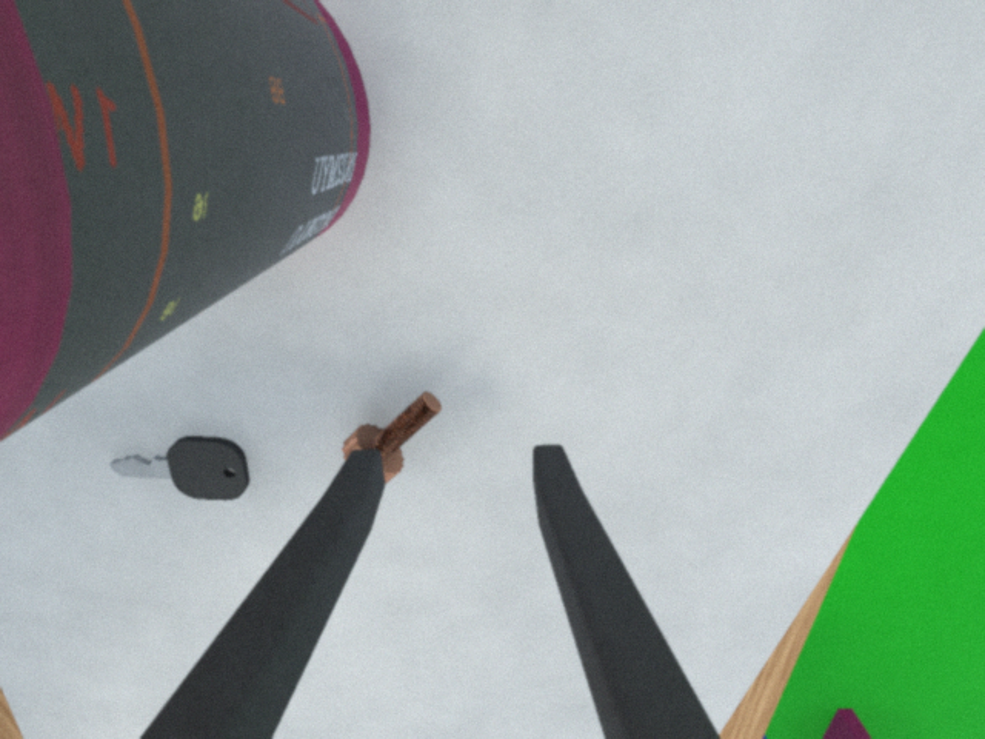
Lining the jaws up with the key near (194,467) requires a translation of 9 centimeters left and 3 centimeters down.
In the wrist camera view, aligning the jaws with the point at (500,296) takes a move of 1 centimeter right and 3 centimeters up.
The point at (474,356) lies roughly 4 centimeters from the fingertips.
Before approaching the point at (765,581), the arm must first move 12 centimeters right and 9 centimeters down.
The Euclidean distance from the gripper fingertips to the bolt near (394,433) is 4 centimeters.
